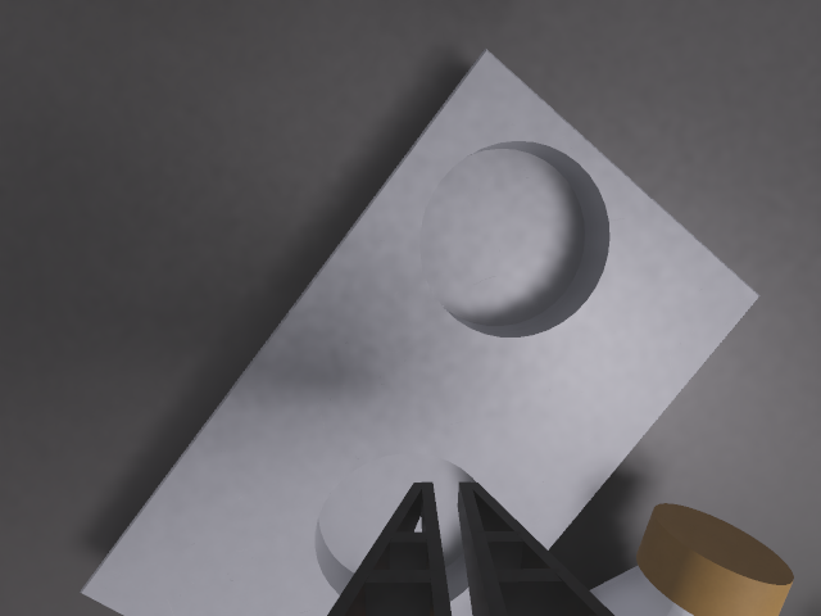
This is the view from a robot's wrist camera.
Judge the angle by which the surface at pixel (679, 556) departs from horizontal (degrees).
68 deg
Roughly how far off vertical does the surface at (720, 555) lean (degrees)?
0 deg
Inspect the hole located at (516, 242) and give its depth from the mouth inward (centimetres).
1.4 cm
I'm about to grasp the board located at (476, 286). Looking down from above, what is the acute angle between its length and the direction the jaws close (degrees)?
53 deg
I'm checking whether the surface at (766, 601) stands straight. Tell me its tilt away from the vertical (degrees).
84 deg
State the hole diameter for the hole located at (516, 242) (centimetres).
4.6 cm
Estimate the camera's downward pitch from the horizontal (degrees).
78 deg
